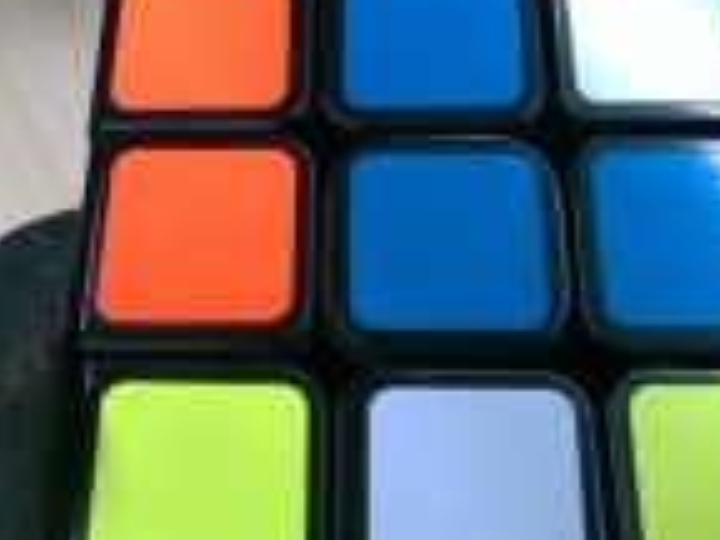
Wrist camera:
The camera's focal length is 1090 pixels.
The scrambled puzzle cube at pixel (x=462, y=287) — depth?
7.4 centimetres, roughly.
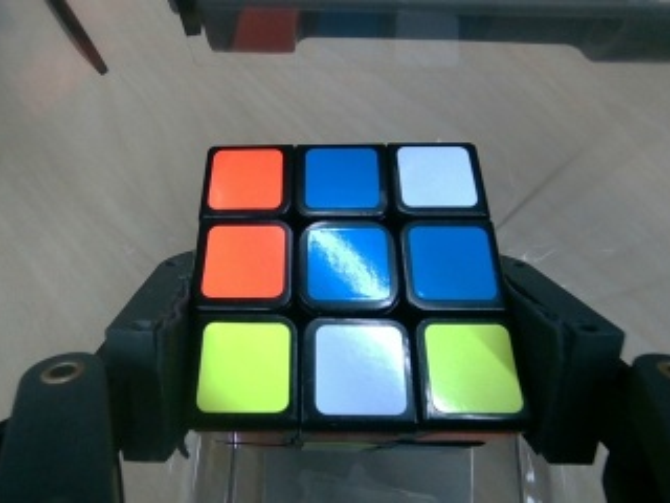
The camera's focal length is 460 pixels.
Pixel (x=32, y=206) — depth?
18.5 centimetres, roughly.
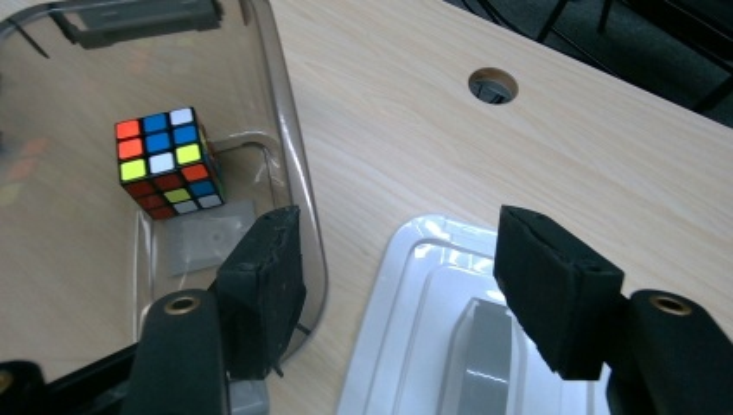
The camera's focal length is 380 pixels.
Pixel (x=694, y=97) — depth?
118.7 centimetres, roughly.
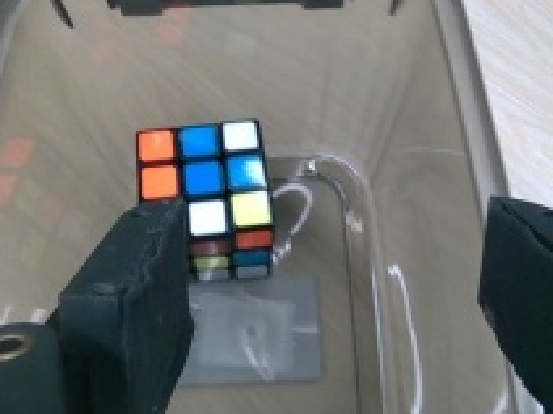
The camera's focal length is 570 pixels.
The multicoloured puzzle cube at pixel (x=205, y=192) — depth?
24.0 centimetres, roughly.
